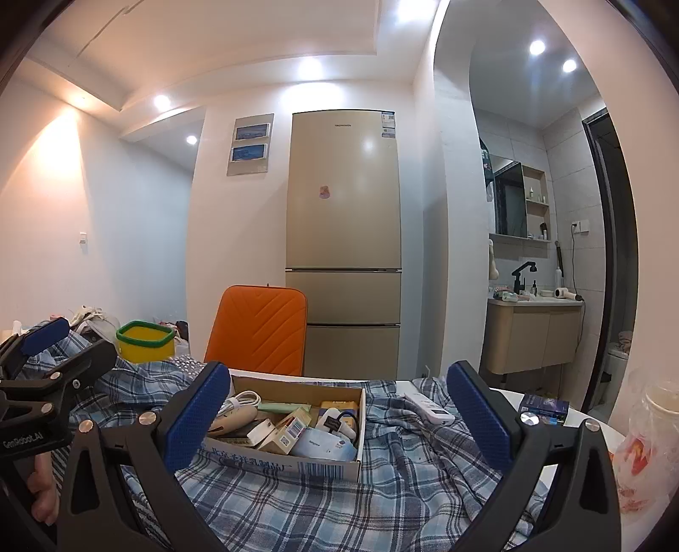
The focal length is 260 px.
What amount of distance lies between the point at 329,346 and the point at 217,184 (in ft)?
4.661

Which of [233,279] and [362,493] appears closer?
[362,493]

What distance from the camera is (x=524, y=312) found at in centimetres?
115.7

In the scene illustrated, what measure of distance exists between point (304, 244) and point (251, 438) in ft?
3.181

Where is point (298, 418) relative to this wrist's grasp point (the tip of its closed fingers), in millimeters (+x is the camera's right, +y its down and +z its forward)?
(-51, 126, 160)

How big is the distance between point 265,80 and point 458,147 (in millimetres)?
1562

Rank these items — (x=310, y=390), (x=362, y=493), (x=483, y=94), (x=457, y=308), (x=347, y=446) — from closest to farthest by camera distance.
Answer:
(x=362, y=493), (x=347, y=446), (x=310, y=390), (x=457, y=308), (x=483, y=94)

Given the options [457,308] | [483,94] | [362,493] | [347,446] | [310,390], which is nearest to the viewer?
[362,493]

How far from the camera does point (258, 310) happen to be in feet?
2.510

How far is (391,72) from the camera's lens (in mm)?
1439

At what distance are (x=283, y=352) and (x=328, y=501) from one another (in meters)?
0.523

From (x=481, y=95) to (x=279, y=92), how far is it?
1577mm

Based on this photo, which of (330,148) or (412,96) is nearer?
(330,148)

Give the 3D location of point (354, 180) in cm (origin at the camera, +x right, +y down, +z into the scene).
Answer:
(6.7, -48.3, 112.3)

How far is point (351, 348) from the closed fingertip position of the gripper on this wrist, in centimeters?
106.9

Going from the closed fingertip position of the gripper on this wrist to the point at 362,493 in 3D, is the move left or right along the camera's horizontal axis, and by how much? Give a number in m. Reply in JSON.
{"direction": "right", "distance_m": 0.022}

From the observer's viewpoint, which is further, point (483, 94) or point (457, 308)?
point (483, 94)

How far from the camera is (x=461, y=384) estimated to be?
93 mm

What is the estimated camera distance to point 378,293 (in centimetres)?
114.8

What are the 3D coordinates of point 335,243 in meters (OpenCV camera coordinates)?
(-0.016, -0.191, 1.143)

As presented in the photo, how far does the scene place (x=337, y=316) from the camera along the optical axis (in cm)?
116.2

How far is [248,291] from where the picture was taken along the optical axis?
79.4cm

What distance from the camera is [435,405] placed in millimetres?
366

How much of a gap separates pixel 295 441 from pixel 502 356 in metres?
1.365

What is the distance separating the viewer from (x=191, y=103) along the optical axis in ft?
5.394

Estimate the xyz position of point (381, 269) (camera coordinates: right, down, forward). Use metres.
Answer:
(0.187, -0.073, 1.142)

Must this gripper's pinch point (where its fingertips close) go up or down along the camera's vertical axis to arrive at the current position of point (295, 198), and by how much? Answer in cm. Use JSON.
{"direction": "up", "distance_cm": 44.2}
